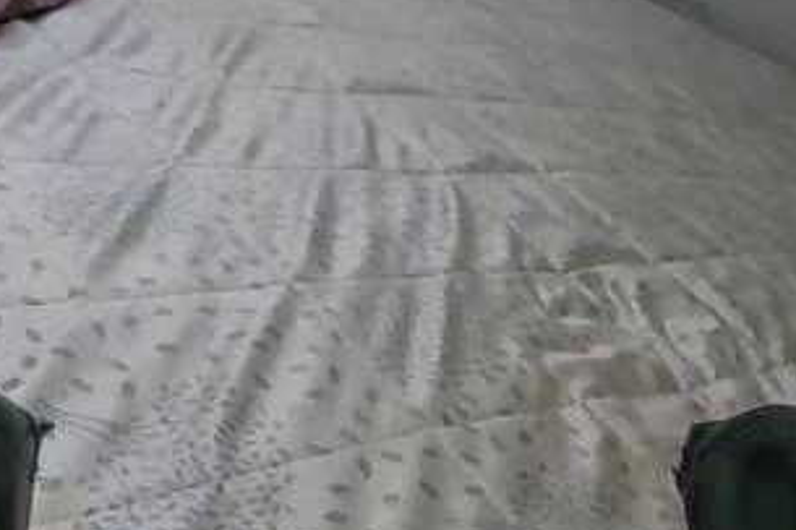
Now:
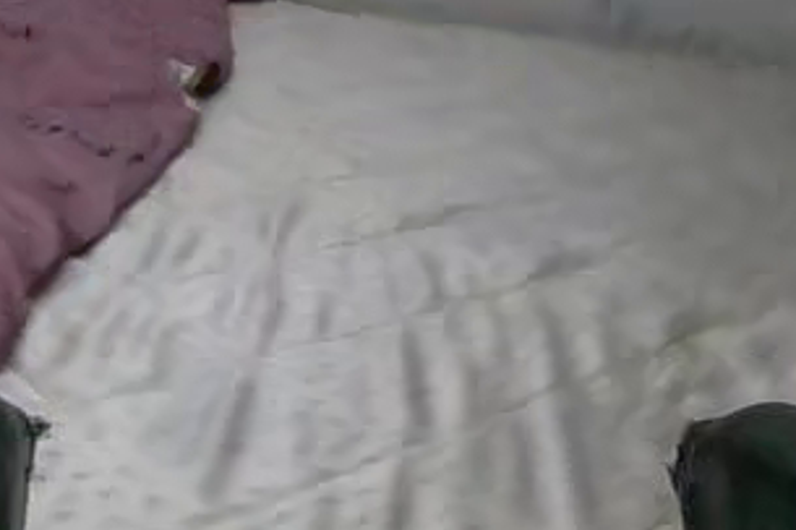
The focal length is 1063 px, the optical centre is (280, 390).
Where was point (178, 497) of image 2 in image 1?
[65, 268]
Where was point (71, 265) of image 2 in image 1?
[17, 25]
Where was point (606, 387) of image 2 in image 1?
[502, 281]
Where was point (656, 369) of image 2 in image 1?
[552, 282]
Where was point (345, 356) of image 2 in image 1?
[264, 187]
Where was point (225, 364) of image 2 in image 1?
[145, 161]
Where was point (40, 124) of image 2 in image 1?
out of view
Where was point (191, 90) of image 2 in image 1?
out of view
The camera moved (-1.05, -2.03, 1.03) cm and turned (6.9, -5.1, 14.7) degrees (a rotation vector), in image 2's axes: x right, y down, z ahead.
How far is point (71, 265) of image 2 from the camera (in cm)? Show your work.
Same point in image 1: (17, 25)
Lens distortion: small
With the camera's turn undone = (17, 25) rotated by (-6.9, 5.1, -14.7) degrees = (57, 230)
Disparity in y = 230 - 265 = -35 px
Pixels from centre = 230 - 390 = -160 px
Depth = (focal length * move down - pixels from centre * move ahead) / disparity = (1063 * (-2.03) - (-160) * 1.03) / (-35) = (-2157.89 - (-164.8)) / (-35) = -1993.09 / (-35) = 56.9 cm
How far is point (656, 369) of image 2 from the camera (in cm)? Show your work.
Same point in image 1: (552, 282)
Lens distortion: small
With the camera's turn undone = (552, 282) rotated by (-6.9, 5.1, -14.7) degrees = (631, 329)
Disparity in y = 329 - 369 = -40 px
Pixels from centre = 329 - 390 = -61 px
Depth = (focal length * move down - pixels from centre * move ahead) / disparity = (1063 * (-2.03) - (-61) * 1.03) / (-40) = (-2157.89 - (-62.83)) / (-40) = -2095.06 / (-40) = 52.4 cm
